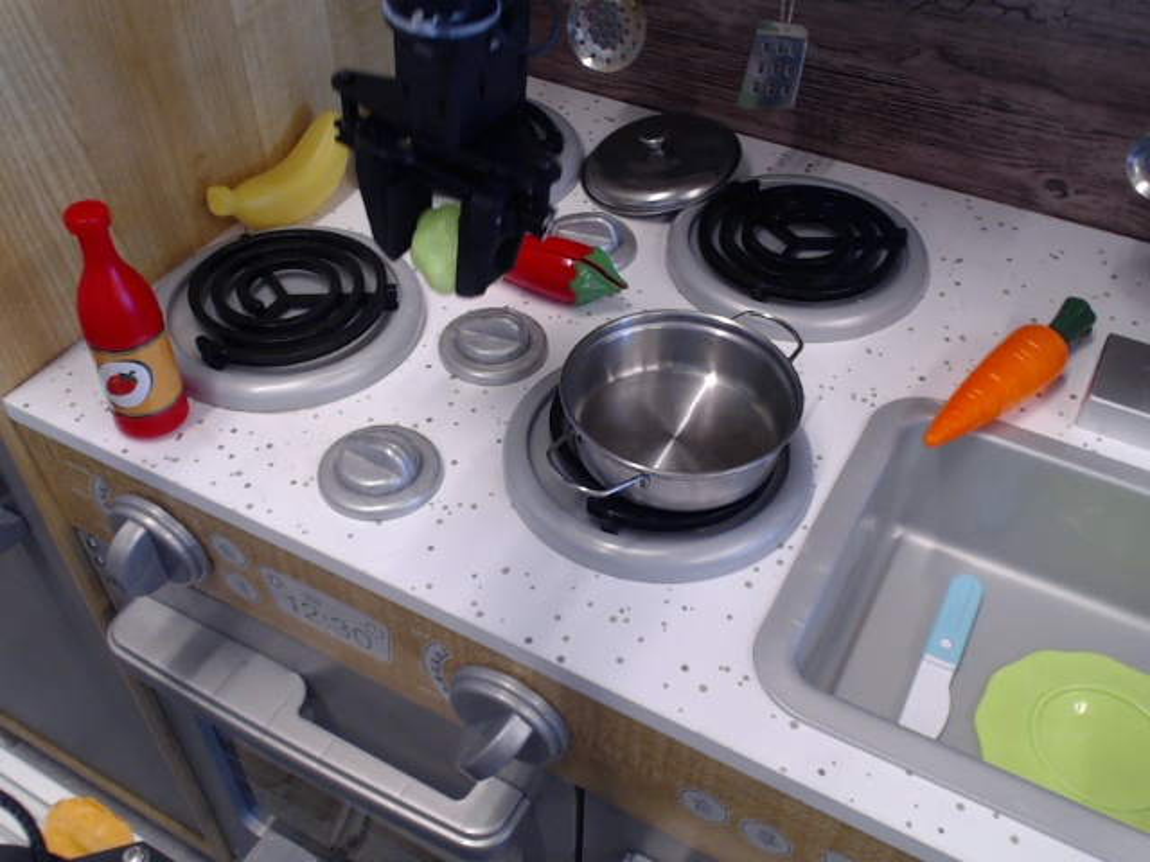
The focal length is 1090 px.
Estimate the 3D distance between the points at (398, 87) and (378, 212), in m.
0.060
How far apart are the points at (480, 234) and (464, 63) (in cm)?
6.3
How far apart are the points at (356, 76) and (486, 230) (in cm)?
8.1
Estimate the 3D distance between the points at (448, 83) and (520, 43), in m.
0.039
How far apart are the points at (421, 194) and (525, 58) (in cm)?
7.8
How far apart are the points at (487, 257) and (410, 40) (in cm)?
8.6
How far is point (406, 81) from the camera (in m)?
0.387
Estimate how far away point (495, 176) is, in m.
0.403
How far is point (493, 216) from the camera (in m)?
0.401
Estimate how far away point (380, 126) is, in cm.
41.8
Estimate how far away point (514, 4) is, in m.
0.383
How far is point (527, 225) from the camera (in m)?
0.406
